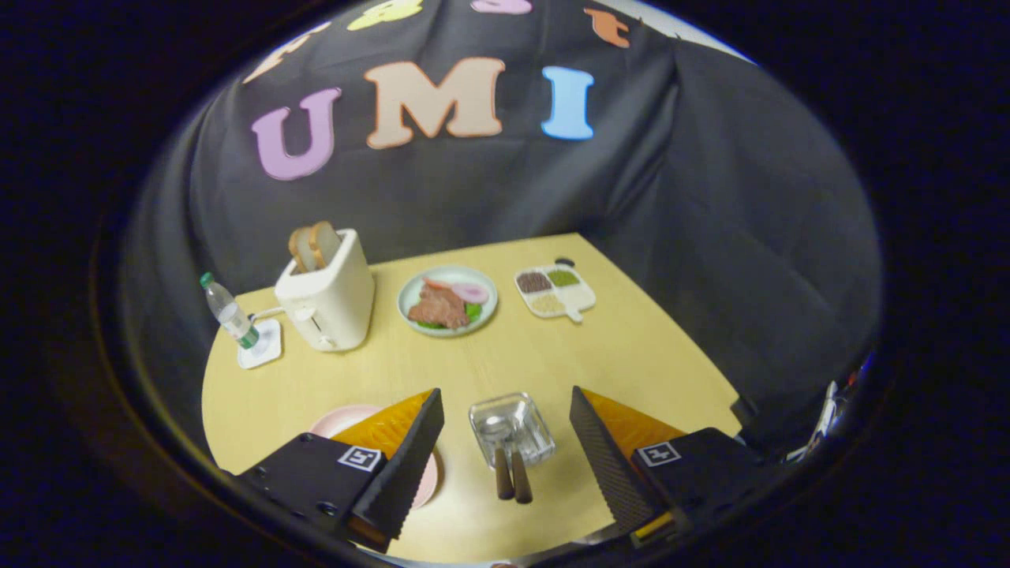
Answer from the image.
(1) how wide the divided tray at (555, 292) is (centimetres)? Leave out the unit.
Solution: 18.7
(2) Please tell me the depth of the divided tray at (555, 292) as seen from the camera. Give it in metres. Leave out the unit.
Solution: 0.581
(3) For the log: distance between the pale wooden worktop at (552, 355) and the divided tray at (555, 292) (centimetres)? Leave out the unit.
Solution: 18.7
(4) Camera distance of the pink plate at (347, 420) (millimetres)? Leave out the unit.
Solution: 278
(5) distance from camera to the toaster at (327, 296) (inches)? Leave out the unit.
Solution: 12.5
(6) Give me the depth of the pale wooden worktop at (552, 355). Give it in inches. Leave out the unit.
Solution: 17.7
